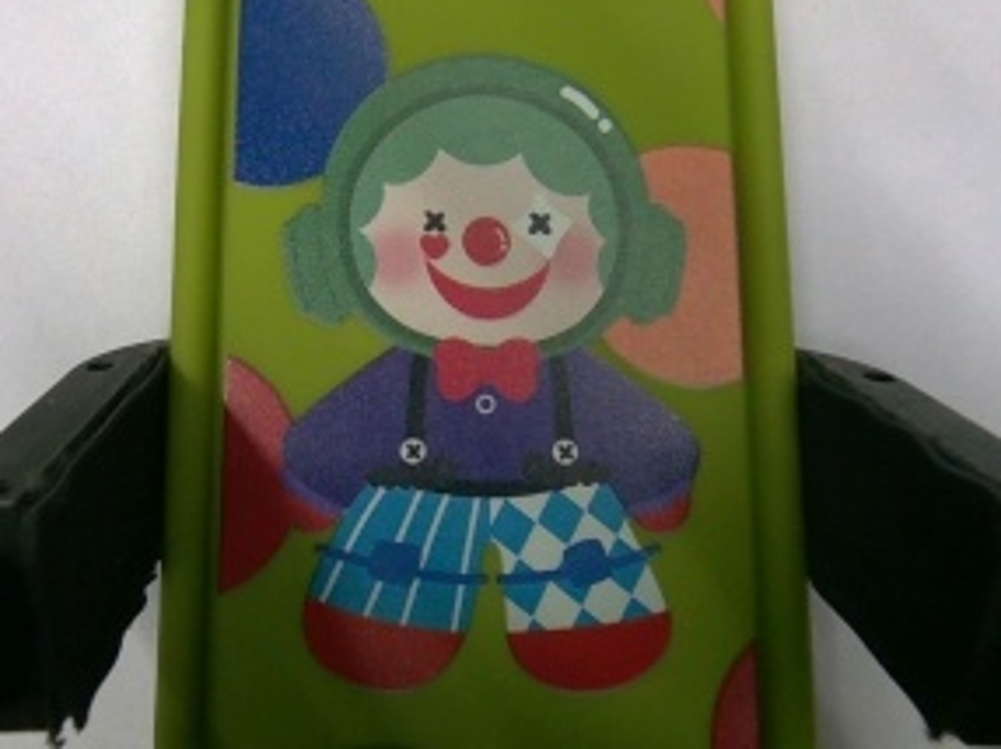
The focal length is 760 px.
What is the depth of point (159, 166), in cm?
10.8
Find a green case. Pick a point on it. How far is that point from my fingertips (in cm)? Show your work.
Where the fingertips would meet: pixel (458, 373), depth: about 11.2 cm
Green case: pixel (484, 565), depth: about 7.9 cm
Ahead = object depth - fingertip depth = 7.9 - 11.2 = -3.3 cm
Right of the fingertips: about 0.0 cm
Down from the fingertips: about 1.8 cm
Total distance = sqrt(ahead^2 + right^2 + down^2) = sqrt((-3.3)^2 + 0.0^2 + 1.8^2) = 3.8 cm
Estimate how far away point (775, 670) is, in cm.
7.7
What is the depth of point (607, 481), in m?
0.080
